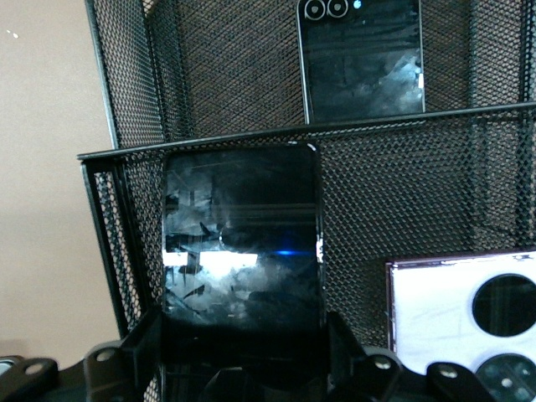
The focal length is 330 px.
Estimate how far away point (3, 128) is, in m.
0.285
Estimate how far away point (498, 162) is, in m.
0.243
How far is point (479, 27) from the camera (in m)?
0.249
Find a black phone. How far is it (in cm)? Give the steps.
Location: (360, 45)
Edges: (301, 61), (421, 55)
Apparent span = sqrt((421 - 301)^2 + (61 - 55)^2) = 120 px
True span ≈ 7.0 cm
Depth = focal length * true span / apparent span = 330 * 7.0 / 120 = 19.2 cm
